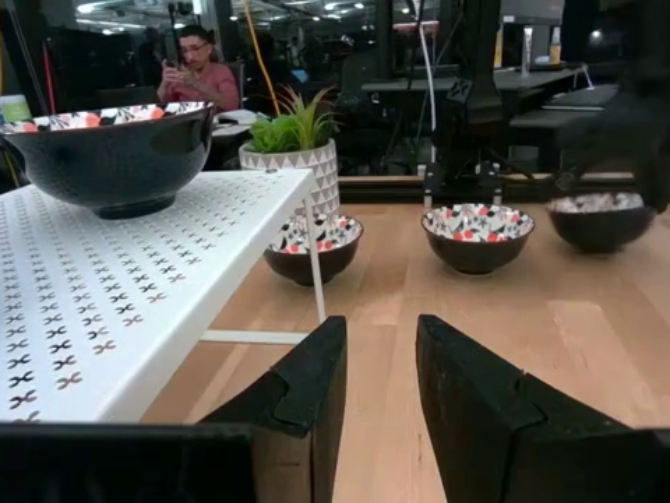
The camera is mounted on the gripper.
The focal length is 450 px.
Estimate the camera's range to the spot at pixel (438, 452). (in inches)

3.4in

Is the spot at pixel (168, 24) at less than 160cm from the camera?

no

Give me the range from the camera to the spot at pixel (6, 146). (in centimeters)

24.0cm

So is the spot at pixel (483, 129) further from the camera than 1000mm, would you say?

no

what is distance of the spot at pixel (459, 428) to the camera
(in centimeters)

7.6cm

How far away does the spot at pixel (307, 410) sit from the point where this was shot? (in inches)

2.4in

